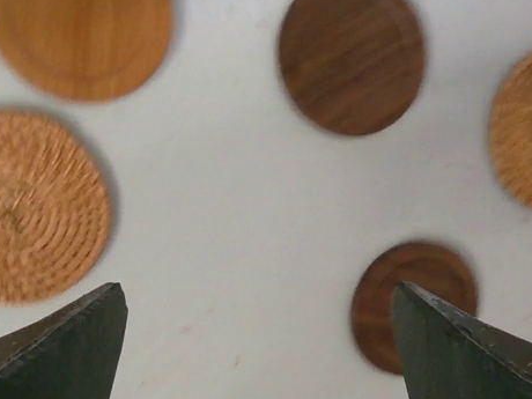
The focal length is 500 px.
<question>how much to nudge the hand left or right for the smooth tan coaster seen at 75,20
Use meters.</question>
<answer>left 0.090 m</answer>
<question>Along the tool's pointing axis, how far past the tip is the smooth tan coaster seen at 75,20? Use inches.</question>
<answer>about 6.1 in</answer>
